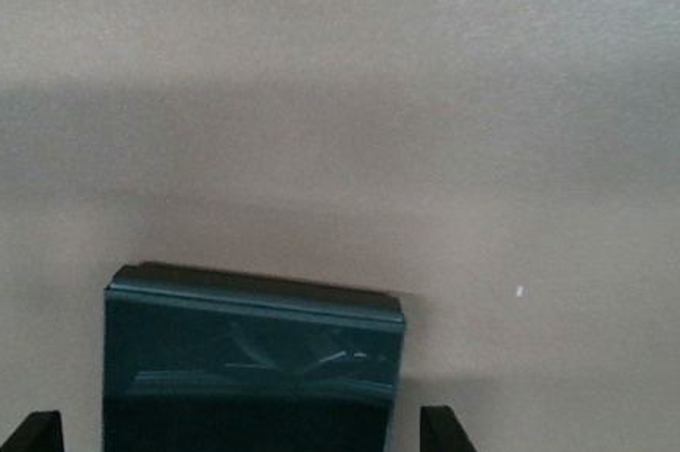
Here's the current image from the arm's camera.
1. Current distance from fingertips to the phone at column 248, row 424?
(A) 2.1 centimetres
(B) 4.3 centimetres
(A)
